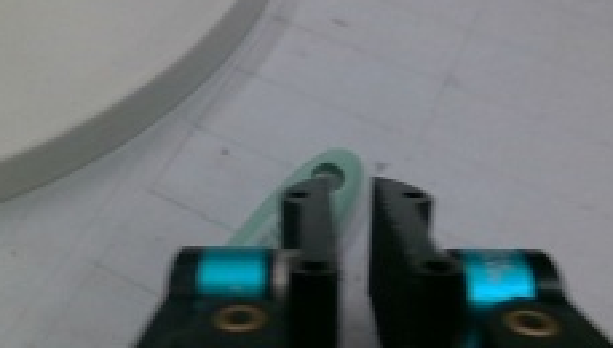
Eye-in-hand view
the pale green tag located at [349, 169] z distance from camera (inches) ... 5
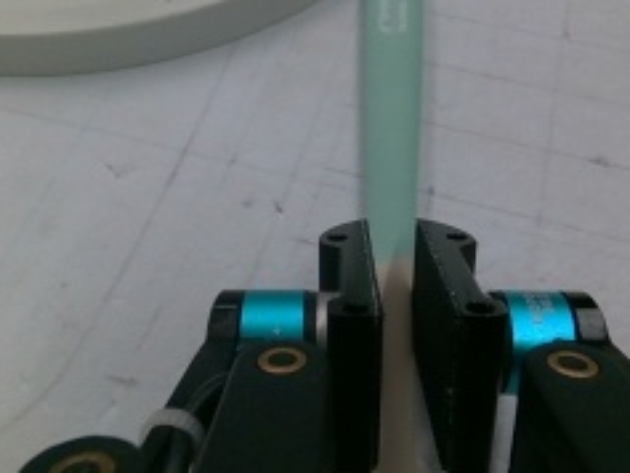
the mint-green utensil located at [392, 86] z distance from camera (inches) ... 6
